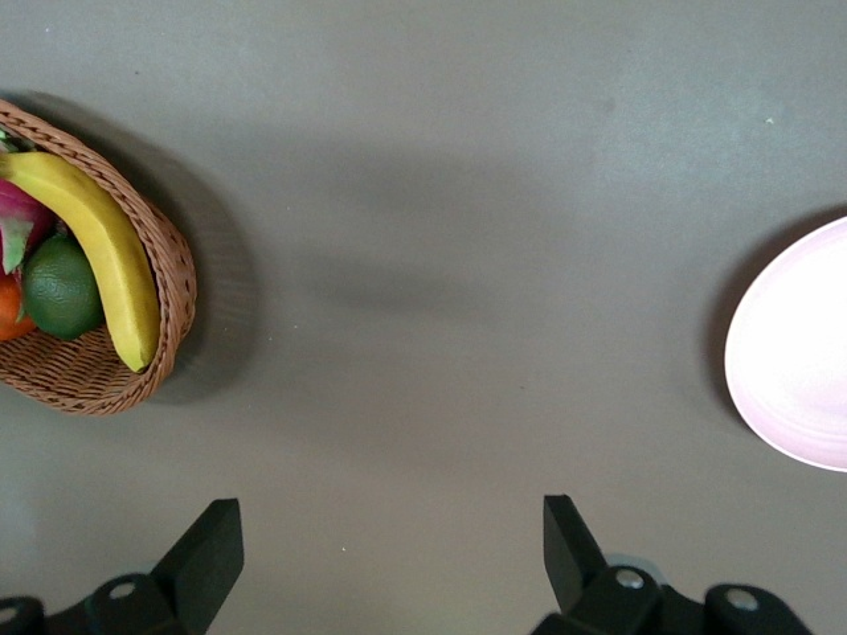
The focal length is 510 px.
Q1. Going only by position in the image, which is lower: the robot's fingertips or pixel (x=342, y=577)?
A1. Pixel (x=342, y=577)

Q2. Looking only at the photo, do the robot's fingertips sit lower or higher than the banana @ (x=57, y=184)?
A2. Lower

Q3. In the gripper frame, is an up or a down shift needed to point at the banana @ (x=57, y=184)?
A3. Up

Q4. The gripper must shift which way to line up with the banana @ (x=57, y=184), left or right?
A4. Left

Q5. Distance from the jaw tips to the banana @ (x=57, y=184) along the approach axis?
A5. 246 millimeters

